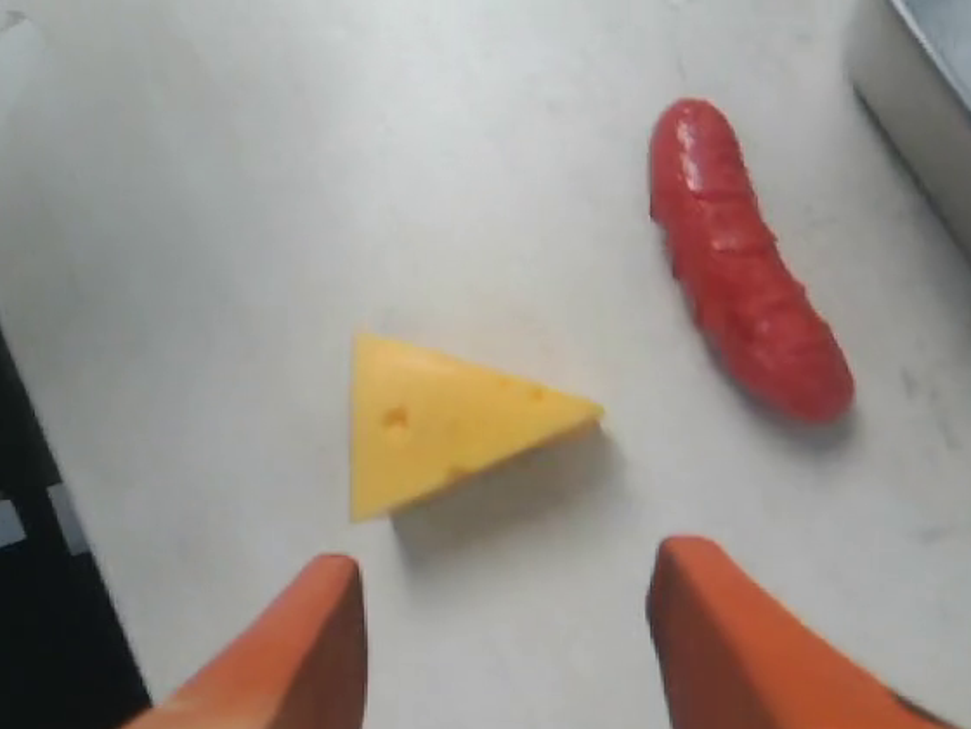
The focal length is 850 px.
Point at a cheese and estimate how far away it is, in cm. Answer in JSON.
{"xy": [437, 417], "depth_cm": 22.2}
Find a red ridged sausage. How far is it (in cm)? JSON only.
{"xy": [758, 320], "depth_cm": 22.9}
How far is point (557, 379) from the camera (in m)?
0.258
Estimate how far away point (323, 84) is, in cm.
28.8
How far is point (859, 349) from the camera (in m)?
0.247
